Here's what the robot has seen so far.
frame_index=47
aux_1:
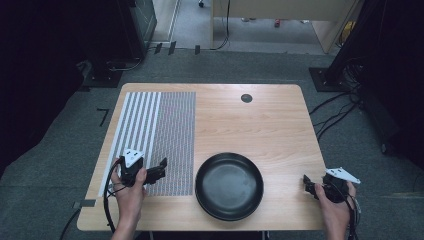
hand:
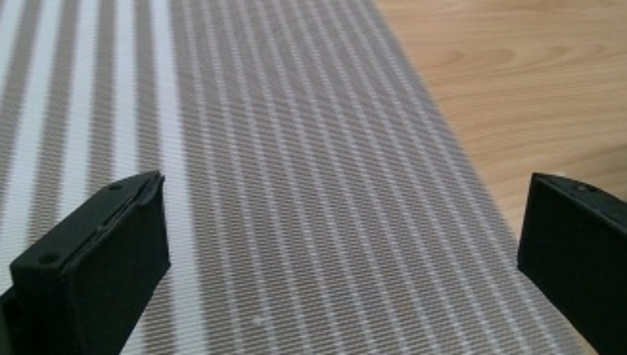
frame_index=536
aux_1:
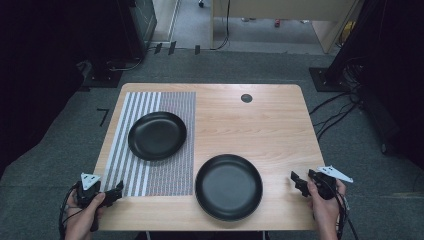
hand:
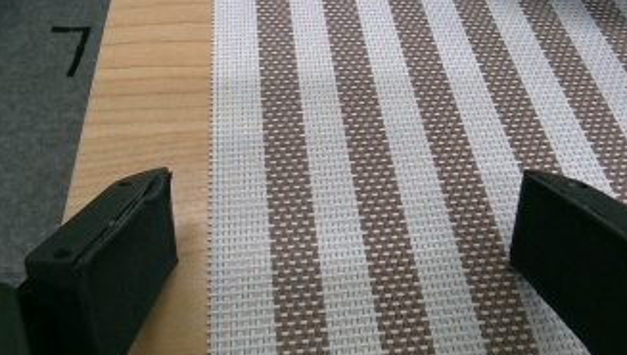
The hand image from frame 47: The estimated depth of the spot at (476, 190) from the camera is 22 centimetres.
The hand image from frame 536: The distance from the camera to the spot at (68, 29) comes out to 98 centimetres.
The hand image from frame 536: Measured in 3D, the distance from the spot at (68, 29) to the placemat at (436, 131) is 111 centimetres.
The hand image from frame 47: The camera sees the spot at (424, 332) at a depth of 17 centimetres.
